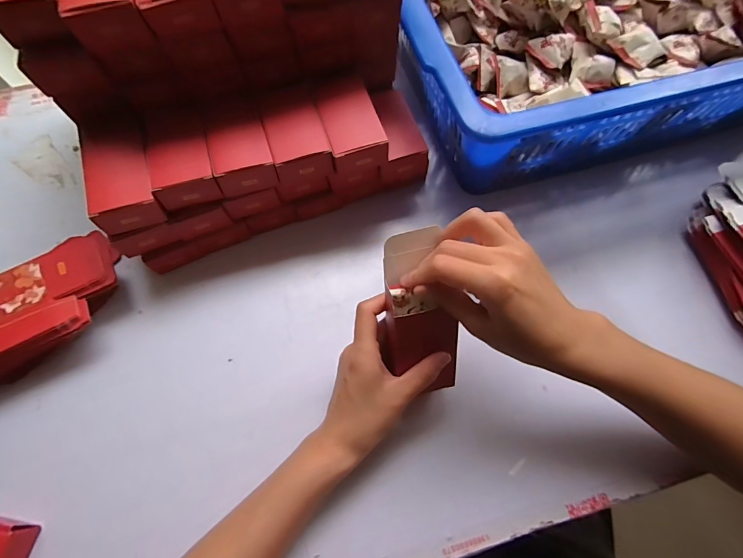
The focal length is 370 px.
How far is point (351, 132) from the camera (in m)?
0.340
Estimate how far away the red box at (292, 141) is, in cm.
35.6
